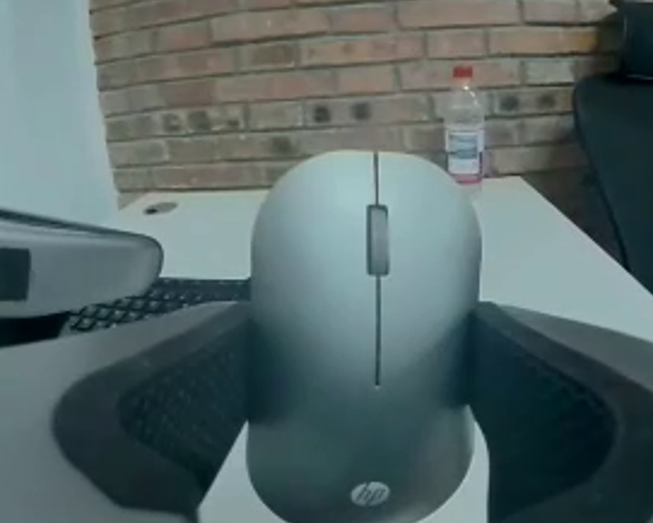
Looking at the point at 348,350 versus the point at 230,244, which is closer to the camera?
the point at 348,350

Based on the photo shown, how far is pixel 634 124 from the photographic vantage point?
442 mm

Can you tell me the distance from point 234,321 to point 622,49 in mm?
681

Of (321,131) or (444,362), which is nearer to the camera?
(444,362)

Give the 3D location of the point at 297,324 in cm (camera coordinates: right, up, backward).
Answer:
(-0.7, -1.5, -9.2)

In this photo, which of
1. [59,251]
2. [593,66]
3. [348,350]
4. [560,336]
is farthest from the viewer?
[593,66]

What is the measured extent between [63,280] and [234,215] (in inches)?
20.63

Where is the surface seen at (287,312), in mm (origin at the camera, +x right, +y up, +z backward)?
(-9, -12, -93)

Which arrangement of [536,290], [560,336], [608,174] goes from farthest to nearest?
[608,174] → [536,290] → [560,336]

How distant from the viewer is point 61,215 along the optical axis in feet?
2.234

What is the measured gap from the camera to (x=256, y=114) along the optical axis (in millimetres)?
672

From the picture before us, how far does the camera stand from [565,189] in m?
0.660

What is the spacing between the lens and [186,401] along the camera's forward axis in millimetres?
77

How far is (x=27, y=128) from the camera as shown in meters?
0.565

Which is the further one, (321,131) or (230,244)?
(321,131)

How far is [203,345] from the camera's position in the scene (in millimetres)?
80

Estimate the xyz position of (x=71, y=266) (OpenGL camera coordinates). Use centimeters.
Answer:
(-9.8, -0.7, -13.2)

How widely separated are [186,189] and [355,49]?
18.49 inches

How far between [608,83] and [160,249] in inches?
26.16

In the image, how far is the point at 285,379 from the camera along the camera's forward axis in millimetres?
97

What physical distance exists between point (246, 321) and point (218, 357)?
0.015 metres

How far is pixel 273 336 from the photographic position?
0.318 ft

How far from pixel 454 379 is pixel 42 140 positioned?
81.2 centimetres
